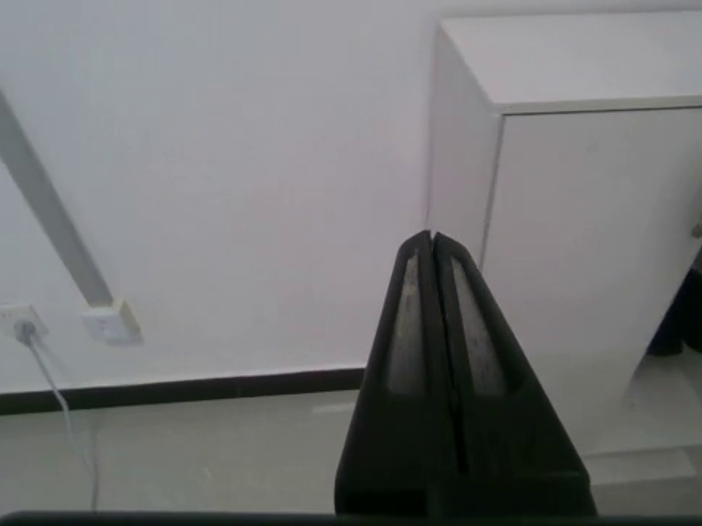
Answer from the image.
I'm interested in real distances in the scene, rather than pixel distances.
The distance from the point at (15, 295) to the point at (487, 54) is 800 millimeters.
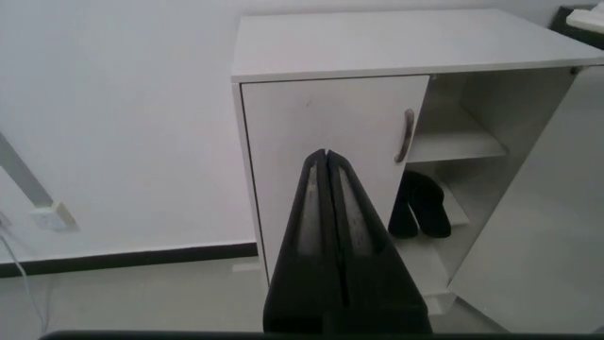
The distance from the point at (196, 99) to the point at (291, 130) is 331 millimeters.
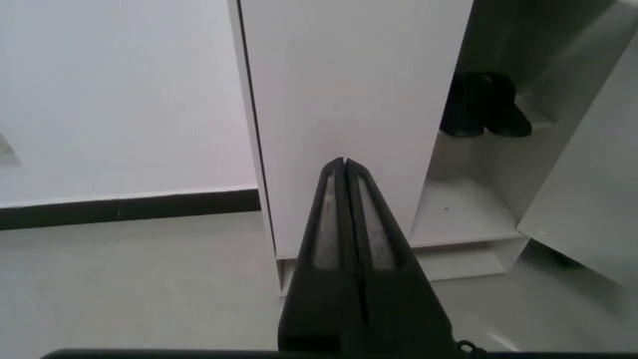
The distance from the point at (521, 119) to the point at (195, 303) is 655 millimeters.
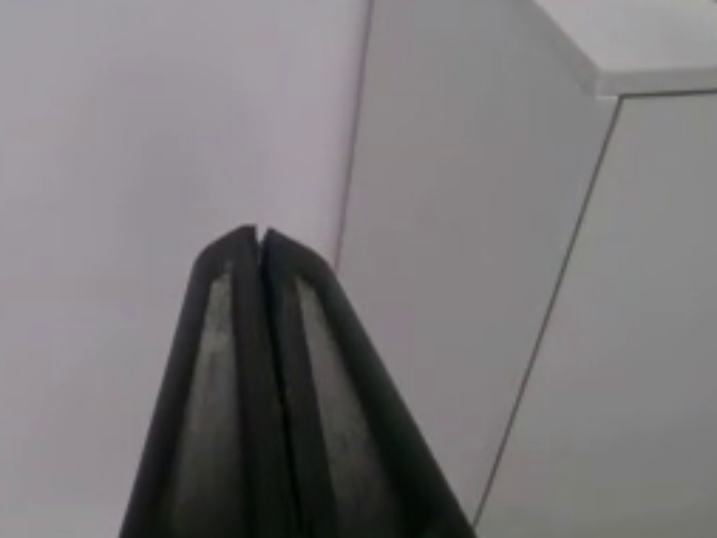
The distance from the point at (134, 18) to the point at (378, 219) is 187 millimeters.
